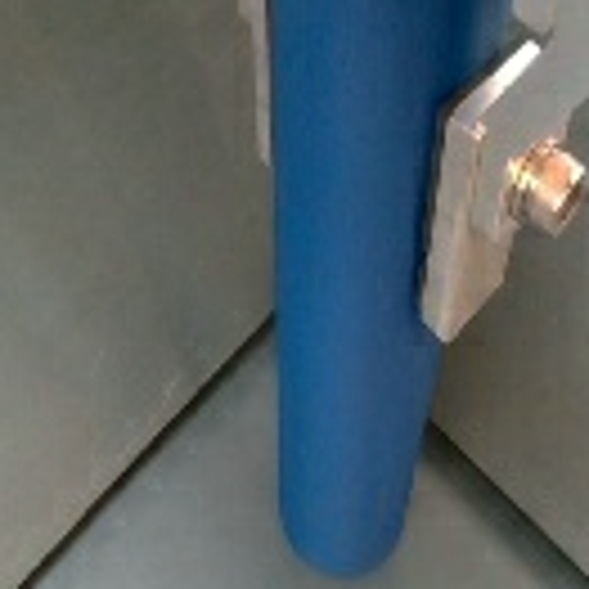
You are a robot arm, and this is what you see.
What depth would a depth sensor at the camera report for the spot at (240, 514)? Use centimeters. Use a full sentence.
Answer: From where the picture was taken, the spot at (240, 514) is about 21.7 cm away.
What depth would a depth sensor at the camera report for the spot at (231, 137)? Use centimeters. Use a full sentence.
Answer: From where the picture was taken, the spot at (231, 137) is about 23.5 cm away.
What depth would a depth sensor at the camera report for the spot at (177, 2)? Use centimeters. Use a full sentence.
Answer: From where the picture was taken, the spot at (177, 2) is about 22.5 cm away.
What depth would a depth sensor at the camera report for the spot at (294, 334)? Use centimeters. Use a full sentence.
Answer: From where the picture was taken, the spot at (294, 334) is about 16.8 cm away.
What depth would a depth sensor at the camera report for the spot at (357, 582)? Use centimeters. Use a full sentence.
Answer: From where the picture was taken, the spot at (357, 582) is about 20.6 cm away.
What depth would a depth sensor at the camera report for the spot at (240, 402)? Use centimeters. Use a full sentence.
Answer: From where the picture was taken, the spot at (240, 402) is about 23.7 cm away.
